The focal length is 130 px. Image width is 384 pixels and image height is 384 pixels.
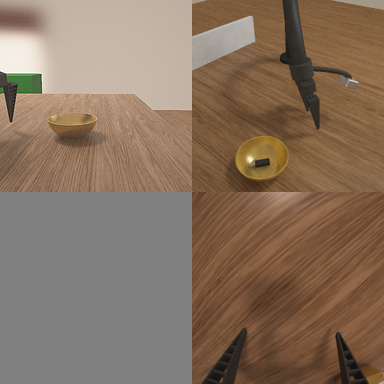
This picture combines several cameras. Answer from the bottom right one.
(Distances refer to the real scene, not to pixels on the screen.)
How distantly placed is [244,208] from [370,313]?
19.3cm

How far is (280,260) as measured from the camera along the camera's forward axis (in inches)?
4.51

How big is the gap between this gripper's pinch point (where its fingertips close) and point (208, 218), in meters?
0.141

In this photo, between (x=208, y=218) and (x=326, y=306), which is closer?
(x=208, y=218)

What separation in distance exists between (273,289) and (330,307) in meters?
0.067

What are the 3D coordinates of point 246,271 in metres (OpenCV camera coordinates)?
(-0.038, -0.016, 0.115)

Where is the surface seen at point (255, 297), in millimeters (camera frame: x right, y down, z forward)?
(-32, 9, 126)

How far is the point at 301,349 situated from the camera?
0.161 m

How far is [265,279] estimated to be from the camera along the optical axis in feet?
0.394

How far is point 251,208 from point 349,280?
12.0 cm

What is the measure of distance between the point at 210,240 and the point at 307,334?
14.8 centimetres

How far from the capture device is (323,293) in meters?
0.131

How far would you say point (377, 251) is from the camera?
0.117 meters

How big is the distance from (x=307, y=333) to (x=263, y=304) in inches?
2.59

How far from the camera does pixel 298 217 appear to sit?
3.96 inches

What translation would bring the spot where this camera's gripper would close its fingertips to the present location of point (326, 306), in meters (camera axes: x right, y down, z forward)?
(0.040, -0.028, 0.005)

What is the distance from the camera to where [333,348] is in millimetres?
169

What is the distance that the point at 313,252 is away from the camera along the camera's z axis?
0.114 meters

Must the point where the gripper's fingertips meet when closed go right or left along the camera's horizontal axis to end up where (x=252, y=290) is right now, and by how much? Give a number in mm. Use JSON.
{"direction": "left", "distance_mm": 37}

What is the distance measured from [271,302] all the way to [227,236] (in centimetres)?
7.6

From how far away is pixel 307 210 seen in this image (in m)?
0.099

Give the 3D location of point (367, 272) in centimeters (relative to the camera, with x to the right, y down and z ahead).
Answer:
(8.9, -1.8, 12.6)
